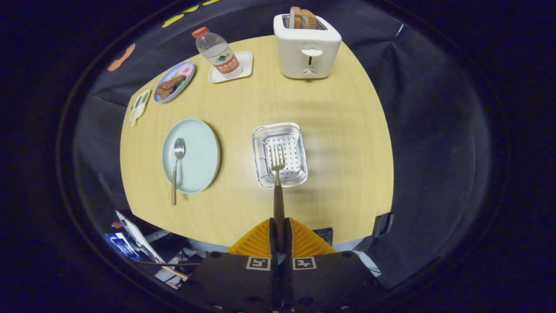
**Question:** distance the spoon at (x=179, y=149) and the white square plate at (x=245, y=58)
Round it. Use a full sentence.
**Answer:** The segment joining the spoon at (x=179, y=149) and the white square plate at (x=245, y=58) has a length of 14 inches.

